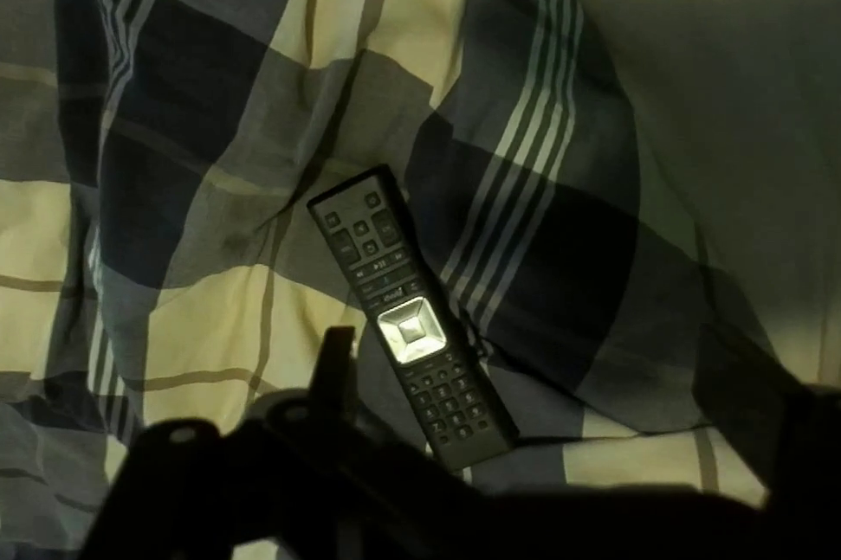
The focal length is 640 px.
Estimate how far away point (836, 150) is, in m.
0.40
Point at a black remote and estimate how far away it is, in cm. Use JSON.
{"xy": [359, 210], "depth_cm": 36.0}
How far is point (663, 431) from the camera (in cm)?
35.7
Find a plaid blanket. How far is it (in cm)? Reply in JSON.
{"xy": [119, 96], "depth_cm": 32.8}
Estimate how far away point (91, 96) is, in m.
0.36
